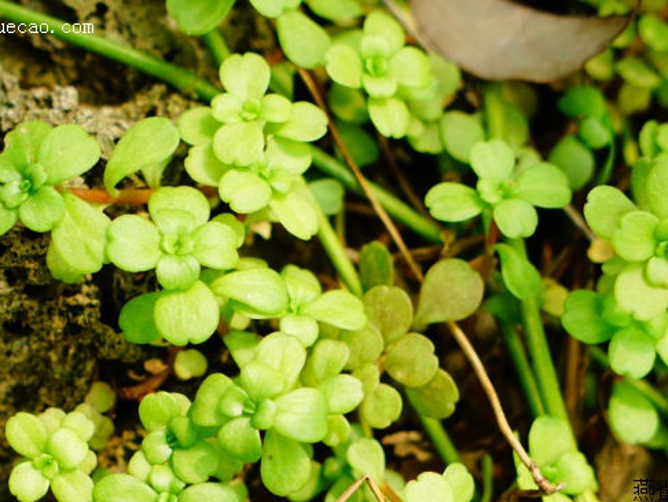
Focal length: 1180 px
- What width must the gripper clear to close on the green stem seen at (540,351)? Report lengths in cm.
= 0.3
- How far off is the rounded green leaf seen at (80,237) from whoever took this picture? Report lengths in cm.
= 13.9
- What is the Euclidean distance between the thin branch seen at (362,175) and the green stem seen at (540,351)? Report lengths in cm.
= 3.6
